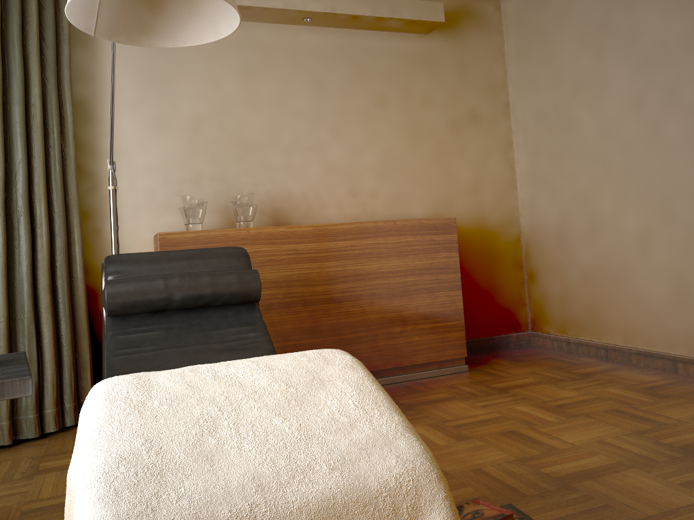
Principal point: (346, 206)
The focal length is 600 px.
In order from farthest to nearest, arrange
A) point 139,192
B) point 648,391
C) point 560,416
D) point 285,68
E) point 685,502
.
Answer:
point 285,68 → point 139,192 → point 648,391 → point 560,416 → point 685,502

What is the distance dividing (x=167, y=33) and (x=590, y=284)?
9.41ft

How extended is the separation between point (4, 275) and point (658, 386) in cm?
304

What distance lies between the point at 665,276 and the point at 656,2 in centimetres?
143

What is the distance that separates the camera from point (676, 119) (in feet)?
9.92

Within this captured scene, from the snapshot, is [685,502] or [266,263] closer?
[685,502]

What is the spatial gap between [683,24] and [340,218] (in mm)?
2110

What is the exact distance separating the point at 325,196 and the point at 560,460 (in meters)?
2.11

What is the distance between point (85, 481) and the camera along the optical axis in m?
0.99

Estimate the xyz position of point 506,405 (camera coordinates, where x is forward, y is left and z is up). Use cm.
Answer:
(270, -72, -90)

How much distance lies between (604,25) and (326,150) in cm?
177

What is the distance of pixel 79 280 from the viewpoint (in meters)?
2.94

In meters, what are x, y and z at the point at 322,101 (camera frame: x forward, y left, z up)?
(3.76, 0.15, 0.66)

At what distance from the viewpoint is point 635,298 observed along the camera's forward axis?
10.8 feet

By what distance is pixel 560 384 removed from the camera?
119 inches

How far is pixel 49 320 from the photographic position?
276cm

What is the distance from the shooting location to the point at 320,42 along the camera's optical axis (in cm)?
378

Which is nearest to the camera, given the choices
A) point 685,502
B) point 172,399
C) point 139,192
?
point 172,399

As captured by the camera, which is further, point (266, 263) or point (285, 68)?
point (285, 68)

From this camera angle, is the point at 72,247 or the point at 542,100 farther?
the point at 542,100

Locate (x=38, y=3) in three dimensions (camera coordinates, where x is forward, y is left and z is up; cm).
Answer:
(296, 153, 100)

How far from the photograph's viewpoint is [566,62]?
373cm

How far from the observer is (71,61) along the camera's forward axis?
325cm
